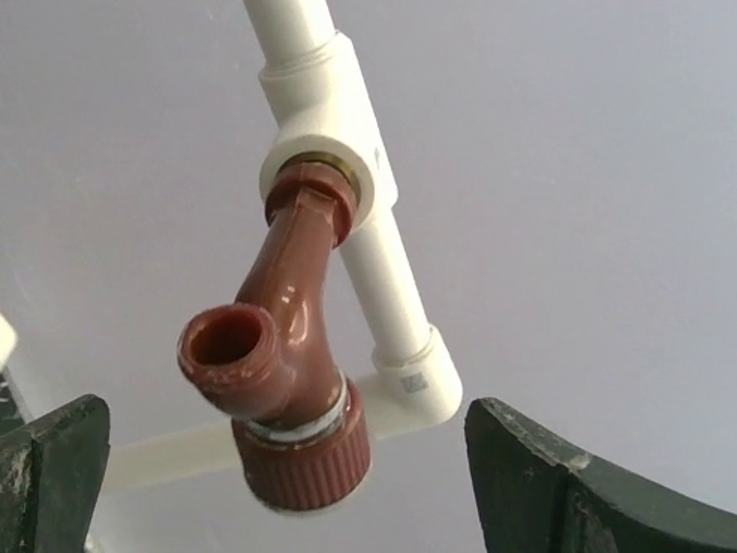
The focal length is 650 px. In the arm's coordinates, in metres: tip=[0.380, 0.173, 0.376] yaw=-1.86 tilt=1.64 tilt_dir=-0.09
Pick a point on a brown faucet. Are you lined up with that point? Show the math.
Brown faucet: pixel (253, 354)
Spot straight below the gripper: (284, 407)
Gap right in the image ≈ -0.026 m
Gap up in the image ≈ -0.012 m, ignoring height (the point only appears above the landing spot because of the viewpoint)
Image right, in the arm's axes = (cos(yaw), sin(yaw)) = (cos(-1.86), sin(-1.86)) = (-0.285, -0.958)
Image up, in the arm's axes = (-sin(yaw), cos(yaw)) = (0.958, -0.285)
Move = gap right · image right + gap up · image up = -0.026 · (-0.285, -0.958) + (-0.012) · (0.958, -0.285) = (-0.004, 0.028) m
Target = tip + move = (0.380, 0.173) + (-0.004, 0.028) = (0.376, 0.201) m
Length of the move = √((-0.004)² + 0.028²) = 0.028 m
Lined up (within 0.02 m)? 0.028 ≥ 0.02, so no
